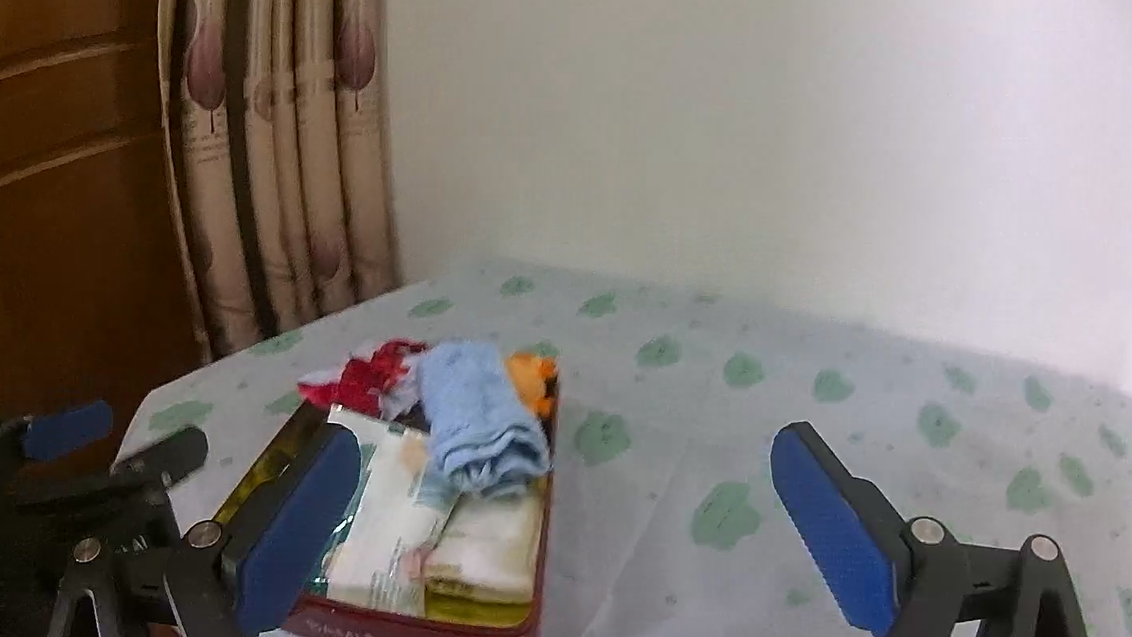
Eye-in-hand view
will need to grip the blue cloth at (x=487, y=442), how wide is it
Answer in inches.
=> About 2.3 inches.
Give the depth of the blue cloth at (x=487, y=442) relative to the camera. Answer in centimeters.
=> About 25.6 centimeters.
